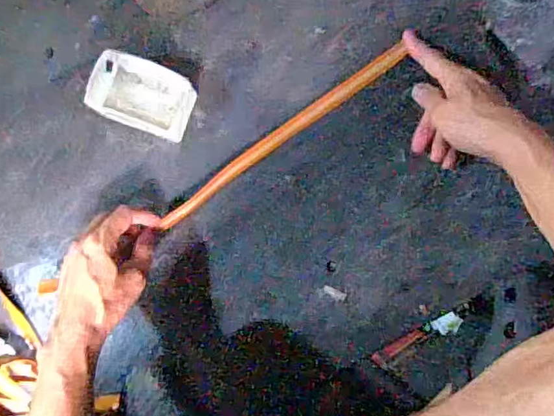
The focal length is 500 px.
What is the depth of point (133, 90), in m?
0.522
